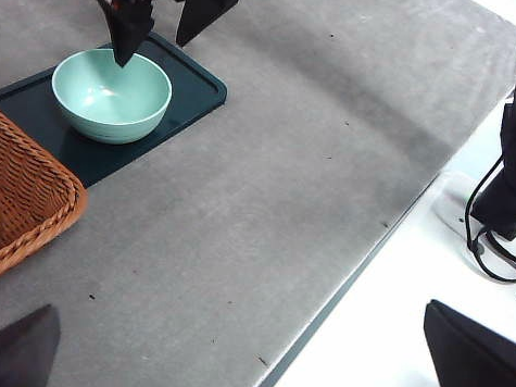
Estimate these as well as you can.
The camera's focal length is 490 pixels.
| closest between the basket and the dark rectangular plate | the basket |
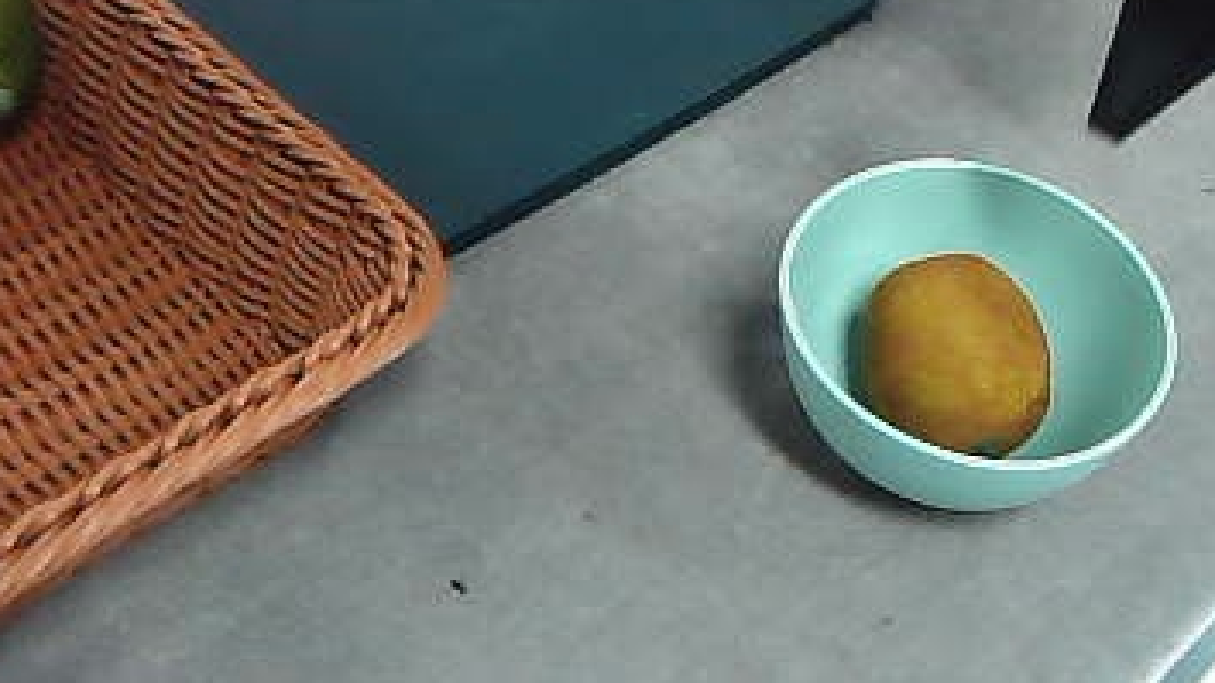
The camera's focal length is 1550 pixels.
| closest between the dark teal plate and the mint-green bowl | the mint-green bowl |
